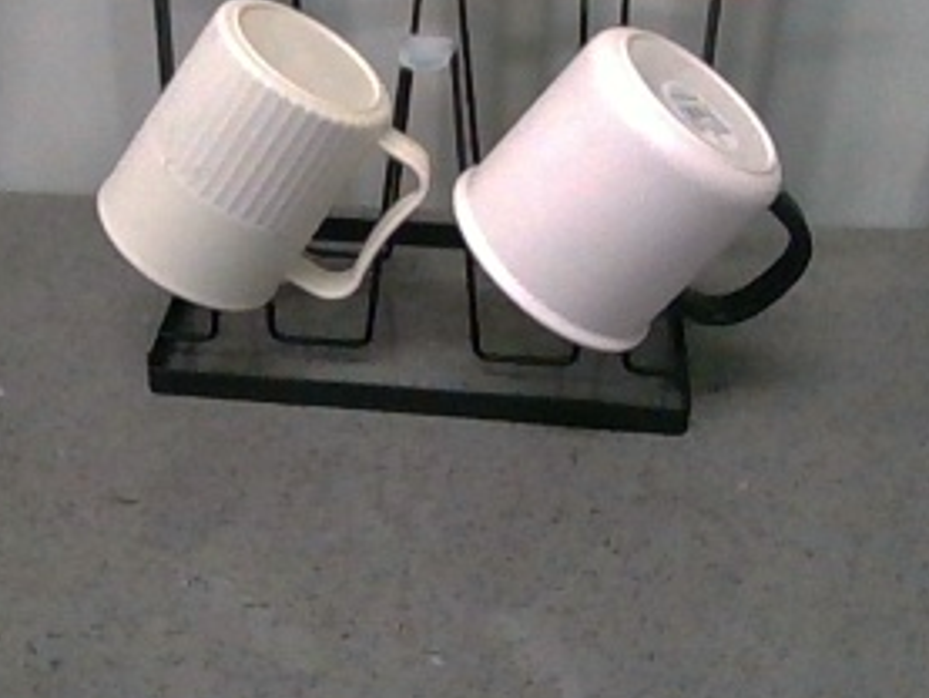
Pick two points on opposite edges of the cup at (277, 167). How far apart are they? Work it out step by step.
Physical size ≈ 11.5 cm
Edges: (189, 300), (355, 52)
Size in the image = √((355 − 189)² + (300 − 52)²) = 298 px
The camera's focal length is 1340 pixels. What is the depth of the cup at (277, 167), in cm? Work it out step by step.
Distance = focal length × physical size ÷ size in the image = 1340 × 11.5 ÷ 298 = 51.7 cm
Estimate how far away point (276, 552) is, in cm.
48.6
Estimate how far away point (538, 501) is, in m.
0.51
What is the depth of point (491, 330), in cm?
60.0
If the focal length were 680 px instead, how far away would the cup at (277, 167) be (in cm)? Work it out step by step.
Distance = focal length × physical size ÷ size in the image = 680 × 11.5 ÷ 298 = 26.2 cm
